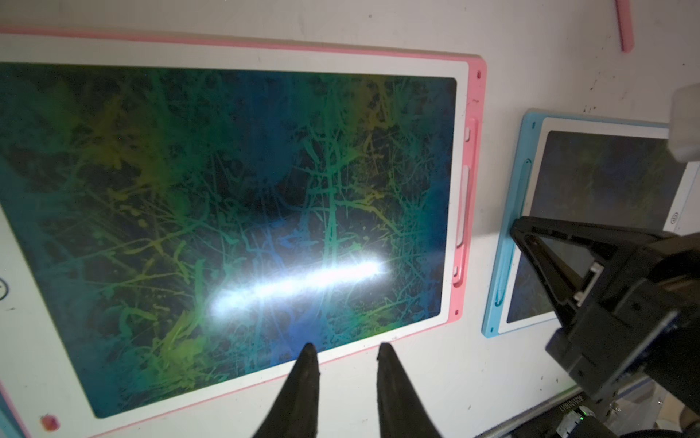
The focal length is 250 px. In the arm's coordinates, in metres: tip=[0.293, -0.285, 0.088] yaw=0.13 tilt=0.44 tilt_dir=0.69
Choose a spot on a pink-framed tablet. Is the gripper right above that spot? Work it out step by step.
Pink-framed tablet: pixel (228, 189)
Spot straight below the gripper: (308, 275)
Gap right in the picture ≈ -0.040 m
Gap up in the picture ≈ 0.054 m
Picture right, in the arm's axes = (cos(yaw), sin(yaw)) = (cos(0.13), sin(0.13)) = (0.992, 0.130)
Picture up, in the arm's axes = (-sin(yaw), cos(yaw)) = (-0.130, 0.992)
Move = gap right * picture right + gap up * picture up = -0.040 * (0.992, 0.130) + 0.054 * (-0.130, 0.992) = (-0.047, 0.048) m
New position = tip + move = (0.293, -0.285) + (-0.047, 0.048) = (0.246, -0.237) m
Distance to move = sqrt((-0.047)^2 + 0.048^2) = 0.067 m
Lined up (within 0.02 m)? 0.067 >= 0.02, so no
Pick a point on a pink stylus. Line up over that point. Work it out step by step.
Pink stylus: pixel (625, 26)
Spot straight below the gripper: (308, 275)
Gap right in the picture ≈ 0.263 m
Gap up in the picture ≈ 0.163 m
Picture right, in the arm's axes = (cos(yaw), sin(yaw)) = (cos(0.13), sin(0.13)) = (0.992, 0.130)
Picture up, in the arm's axes = (-sin(yaw), cos(yaw)) = (-0.130, 0.992)
Move = gap right * picture right + gap up * picture up = 0.263 * (0.992, 0.130) + 0.163 * (-0.130, 0.992) = (0.240, 0.196) m
New position = tip + move = (0.293, -0.285) + (0.240, 0.196) = (0.533, -0.089) m
Distance to move = sqrt(0.240^2 + 0.196^2) = 0.310 m
Lined up before the move (within 0.02 m)? 0.310 >= 0.02, so no
